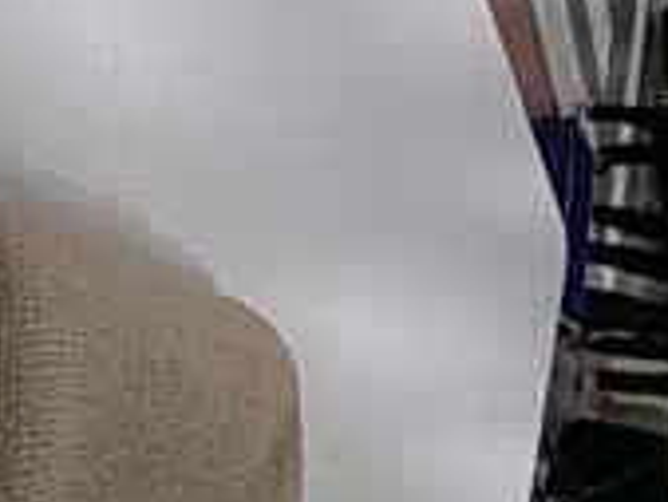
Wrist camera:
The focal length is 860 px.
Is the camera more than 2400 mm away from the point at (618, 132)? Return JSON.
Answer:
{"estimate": true}
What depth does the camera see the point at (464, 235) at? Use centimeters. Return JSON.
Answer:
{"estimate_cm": 59.3}
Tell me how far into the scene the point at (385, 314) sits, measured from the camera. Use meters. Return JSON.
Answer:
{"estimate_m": 0.480}
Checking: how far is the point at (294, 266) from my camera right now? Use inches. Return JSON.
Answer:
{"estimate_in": 15.1}
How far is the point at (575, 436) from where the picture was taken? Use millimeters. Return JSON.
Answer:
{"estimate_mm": 4378}
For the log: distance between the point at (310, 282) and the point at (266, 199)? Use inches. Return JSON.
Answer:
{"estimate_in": 2.2}
